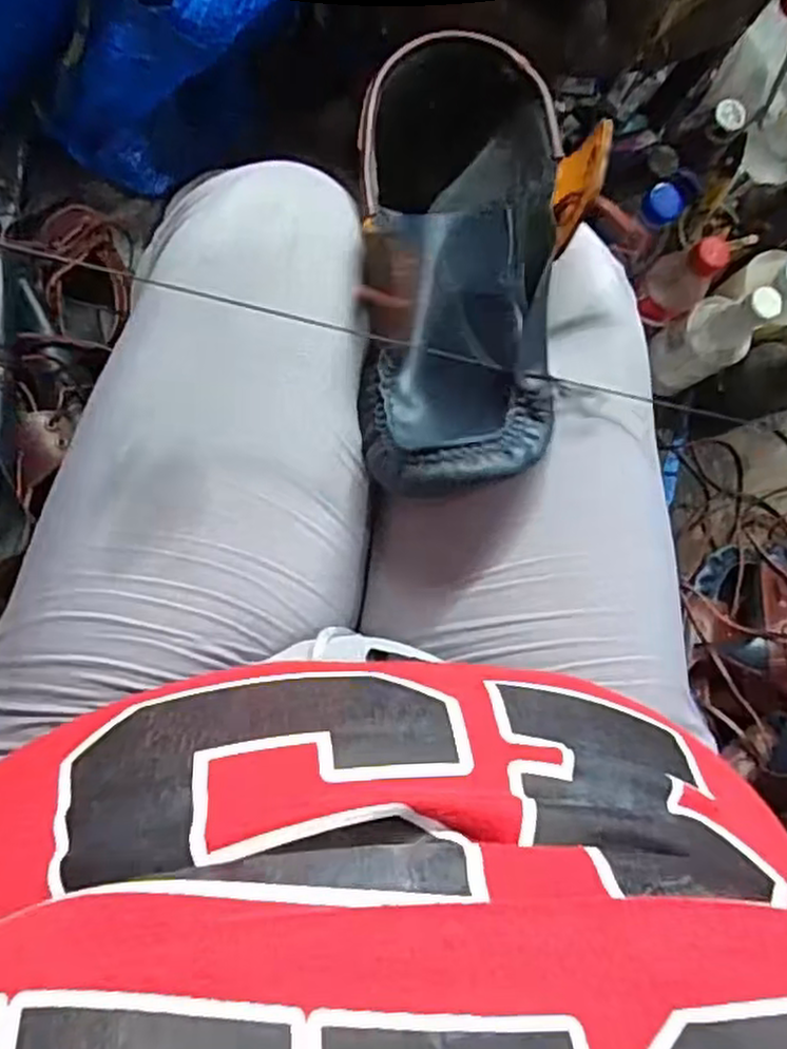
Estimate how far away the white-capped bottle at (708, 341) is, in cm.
71.9
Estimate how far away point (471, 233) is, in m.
0.296
